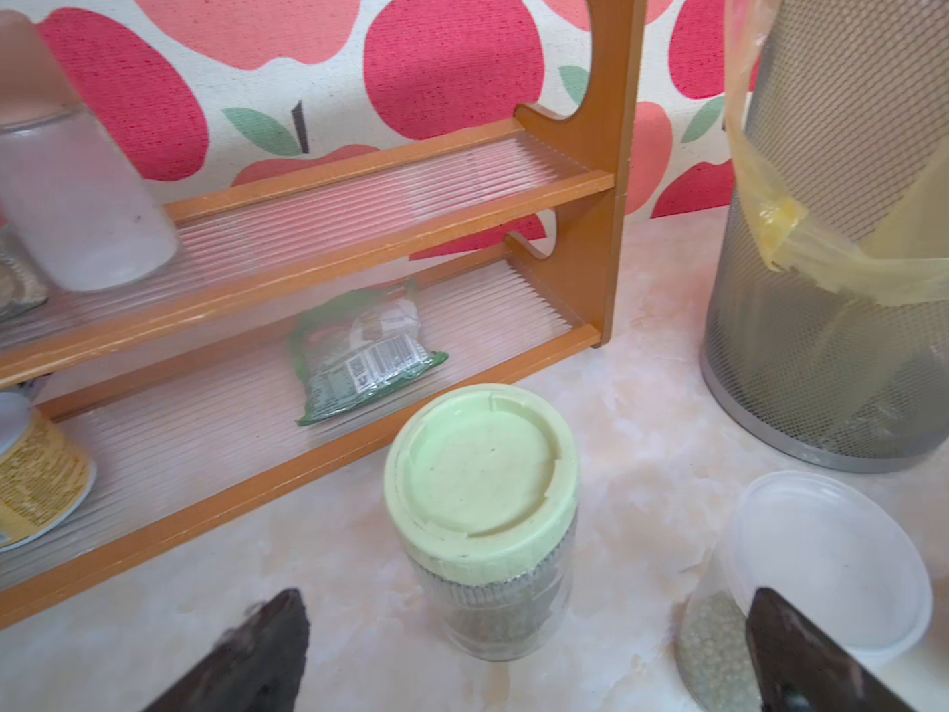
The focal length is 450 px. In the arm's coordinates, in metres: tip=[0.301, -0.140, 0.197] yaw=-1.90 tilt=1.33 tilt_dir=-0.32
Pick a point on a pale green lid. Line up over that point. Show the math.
Pale green lid: pixel (481, 465)
Where the gripper would land: below the image
Error right in the image: about -0.021 m
Error up in the image: about 0.073 m
Image right, in the arm's axes = (cos(yaw), sin(yaw)) = (cos(-1.90), sin(-1.90)) = (-0.323, -0.946)
Image up, in the arm's axes = (-sin(yaw), cos(yaw)) = (0.946, -0.323)
Move = error right * image right + error up * image up = -0.021 * (-0.323, -0.946) + 0.073 * (0.946, -0.323) = (0.076, -0.004) m
Target = tip + move = (0.301, -0.140) + (0.076, -0.004) = (0.377, -0.144) m
Length of the move = sqrt(0.076^2 + (-0.004)^2) = 0.076 m
Already lined up (within 0.02 m)? 0.076 >= 0.02, so no
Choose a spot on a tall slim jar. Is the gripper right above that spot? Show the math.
Tall slim jar: pixel (93, 227)
Where the gripper would land: below the image
Error right in the image: about -0.226 m
Error up in the image: about 0.177 m
Image right, in the arm's axes = (cos(yaw), sin(yaw)) = (cos(-1.90), sin(-1.90)) = (-0.323, -0.946)
Image up, in the arm's axes = (-sin(yaw), cos(yaw)) = (0.946, -0.323)
Move = error right * image right + error up * image up = -0.226 * (-0.323, -0.946) + 0.177 * (0.946, -0.323) = (0.240, 0.157) m
Target = tip + move = (0.301, -0.140) + (0.240, 0.157) = (0.541, 0.017) m
Length of the move = sqrt(0.240^2 + 0.157^2) = 0.287 m
Lined up (within 0.02 m)? 0.287 >= 0.02, so no
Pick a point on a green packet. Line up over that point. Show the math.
Green packet: pixel (356, 348)
Where the gripper would land: below the image
Error right in the image: about -0.146 m
Error up in the image: about 0.244 m
Image right, in the arm's axes = (cos(yaw), sin(yaw)) = (cos(-1.90), sin(-1.90)) = (-0.323, -0.946)
Image up, in the arm's axes = (-sin(yaw), cos(yaw)) = (0.946, -0.323)
Move = error right * image right + error up * image up = -0.146 * (-0.323, -0.946) + 0.244 * (0.946, -0.323) = (0.278, 0.059) m
Target = tip + move = (0.301, -0.140) + (0.278, 0.059) = (0.579, -0.081) m
Length of the move = sqrt(0.278^2 + 0.059^2) = 0.284 m
Already lined up (within 0.02 m)? 0.284 >= 0.02, so no
